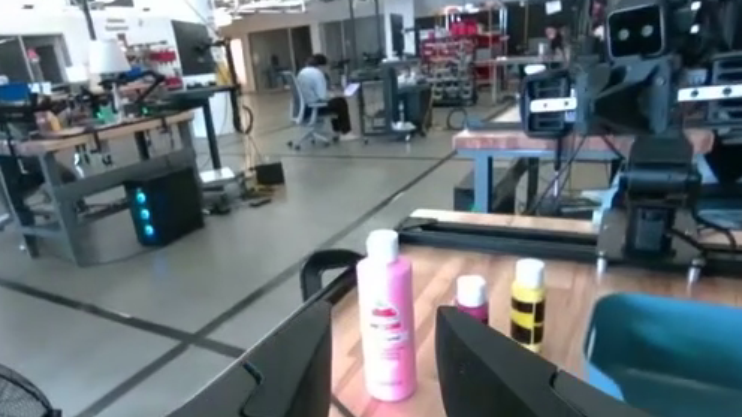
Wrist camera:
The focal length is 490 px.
Need the pink bottle at [386, 296]'s length. (in inches)

6

Judging by the image, how wide do you think the pink bottle at [386, 296] is? (in inches)

2

How far away does the pink bottle at [386, 296] sit from the point where this was shot? (in inches)

17

